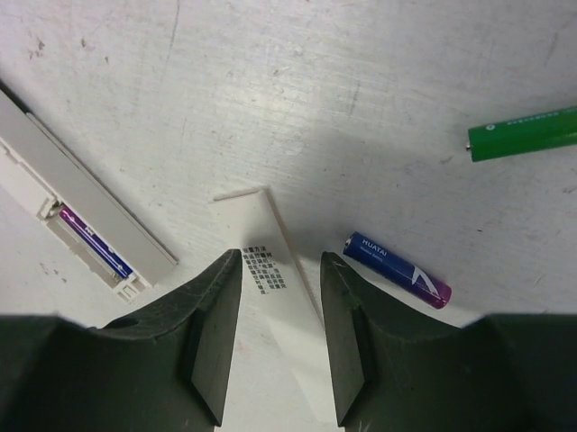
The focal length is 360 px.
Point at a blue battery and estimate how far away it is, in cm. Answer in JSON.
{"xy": [425, 287], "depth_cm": 13.4}
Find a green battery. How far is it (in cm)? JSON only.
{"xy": [552, 130], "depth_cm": 9.4}
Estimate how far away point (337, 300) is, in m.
0.103
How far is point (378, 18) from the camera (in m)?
0.101
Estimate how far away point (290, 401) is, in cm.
21.7
